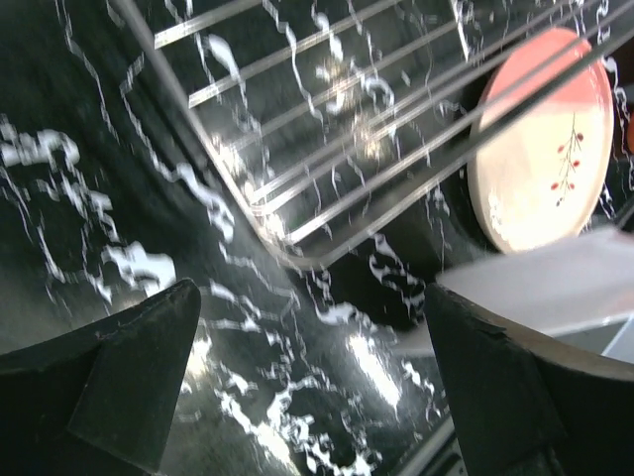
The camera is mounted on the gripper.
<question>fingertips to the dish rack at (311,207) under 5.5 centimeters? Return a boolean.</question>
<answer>False</answer>
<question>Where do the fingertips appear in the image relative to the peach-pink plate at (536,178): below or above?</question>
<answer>Below</answer>
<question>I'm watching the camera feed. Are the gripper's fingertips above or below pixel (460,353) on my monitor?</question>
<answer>Above</answer>
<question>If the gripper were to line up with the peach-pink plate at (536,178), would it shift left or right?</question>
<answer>Right</answer>
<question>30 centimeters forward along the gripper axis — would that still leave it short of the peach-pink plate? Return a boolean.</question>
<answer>False</answer>
